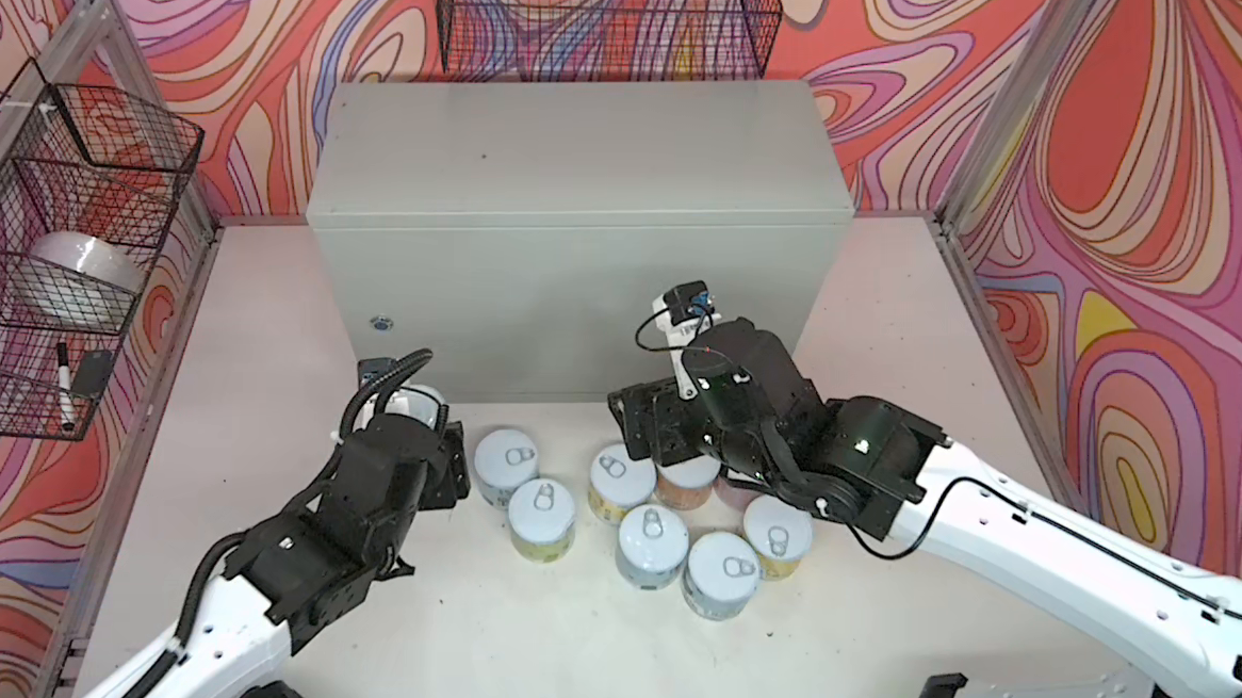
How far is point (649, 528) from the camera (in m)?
0.852
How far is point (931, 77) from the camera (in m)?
1.110
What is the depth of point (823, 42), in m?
1.056
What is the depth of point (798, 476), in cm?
52.2
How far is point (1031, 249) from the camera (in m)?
1.089
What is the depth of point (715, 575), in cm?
82.4
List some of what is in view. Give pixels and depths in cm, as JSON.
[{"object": "white tape roll", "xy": [79, 275], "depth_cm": 71.3}]
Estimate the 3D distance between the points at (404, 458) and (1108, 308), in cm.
86.0
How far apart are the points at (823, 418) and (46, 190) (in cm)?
75.0
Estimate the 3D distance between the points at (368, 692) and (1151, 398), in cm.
91.3
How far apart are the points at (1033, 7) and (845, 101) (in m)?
0.251
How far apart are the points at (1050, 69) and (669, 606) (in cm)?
86.2
